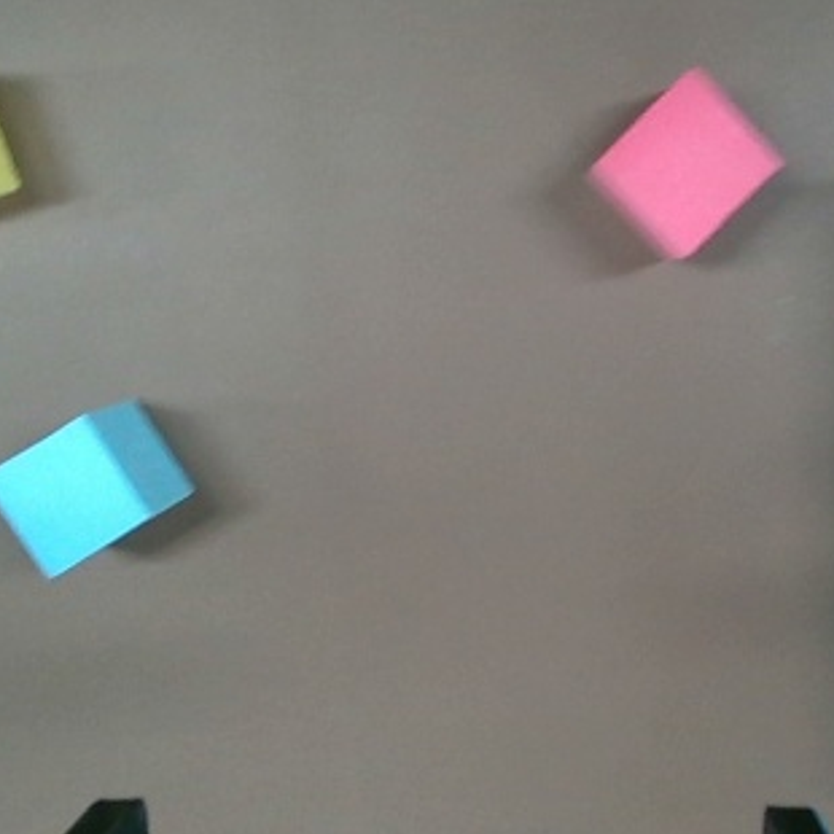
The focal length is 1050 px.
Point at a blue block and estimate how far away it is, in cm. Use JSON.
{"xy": [106, 472], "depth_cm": 48.3}
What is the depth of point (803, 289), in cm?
52.8
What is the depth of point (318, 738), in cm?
57.2
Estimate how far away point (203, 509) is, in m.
0.549
